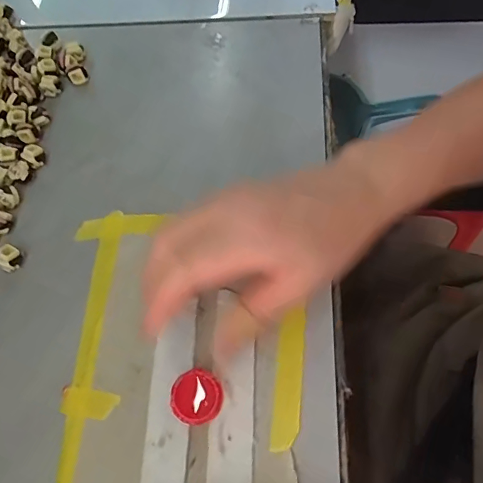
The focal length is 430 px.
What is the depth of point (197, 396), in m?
0.238
